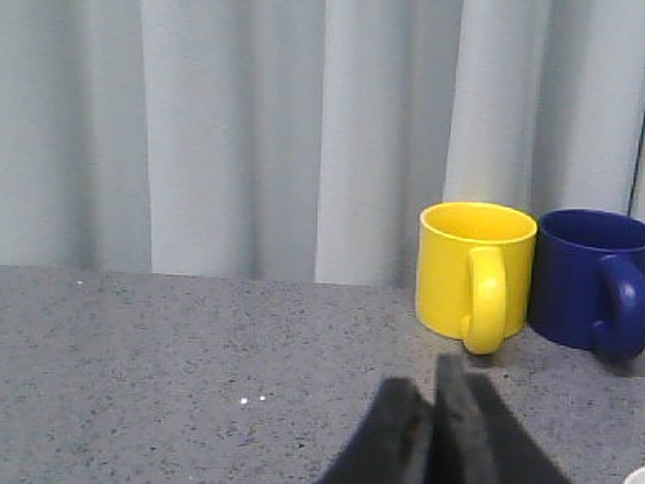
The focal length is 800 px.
In a selfie-style mirrored version of this photo, is the dark blue mug @ <596, 255> on the left side? Yes
If the yellow mug @ <474, 244> rolls and bumps the dark blue mug @ <596, 255>, does the dark blue mug @ <596, 255> get pushed left or right as the camera sees it? Right
